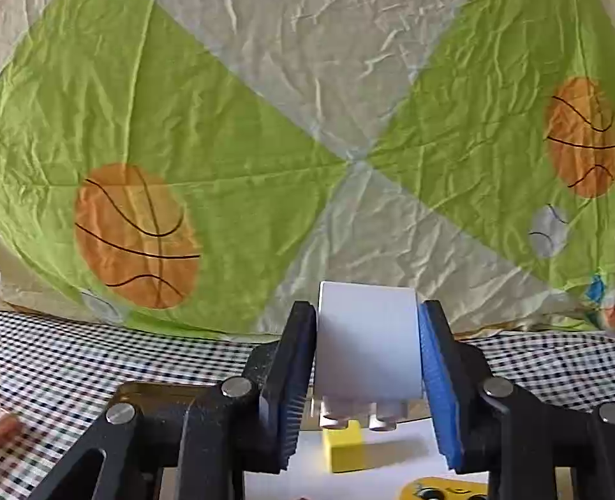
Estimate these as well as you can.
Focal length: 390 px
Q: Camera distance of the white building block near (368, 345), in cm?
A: approx. 11.1 cm
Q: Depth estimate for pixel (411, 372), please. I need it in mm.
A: approx. 106 mm
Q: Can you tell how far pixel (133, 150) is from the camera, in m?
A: approx. 0.381 m
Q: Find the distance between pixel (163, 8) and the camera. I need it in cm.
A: approx. 35.1 cm
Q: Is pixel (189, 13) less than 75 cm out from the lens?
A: yes
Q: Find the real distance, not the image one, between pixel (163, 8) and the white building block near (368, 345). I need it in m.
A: approx. 0.416 m
